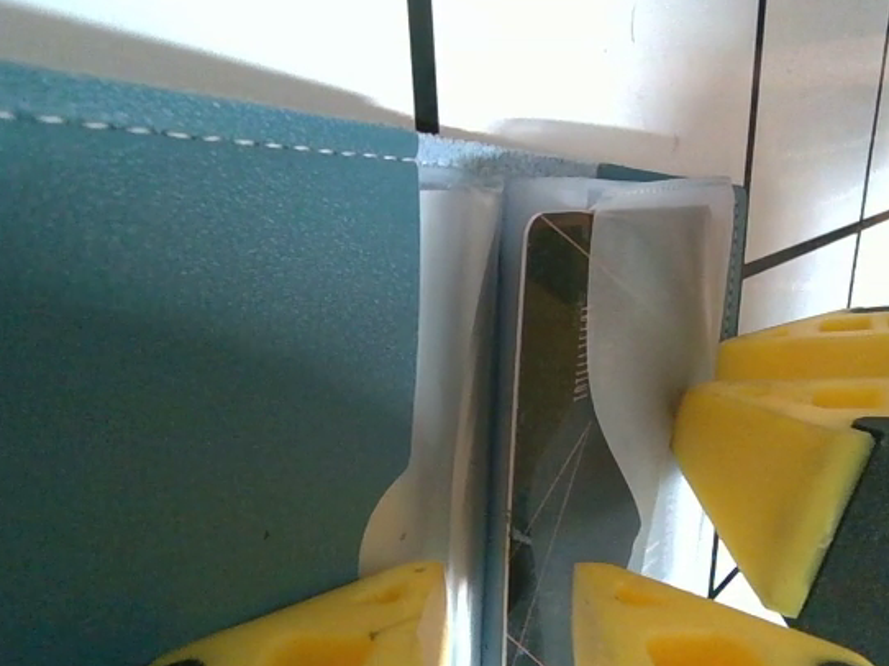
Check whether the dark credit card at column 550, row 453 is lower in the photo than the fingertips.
No.
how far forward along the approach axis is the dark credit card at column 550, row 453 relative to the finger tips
0.5 inches.
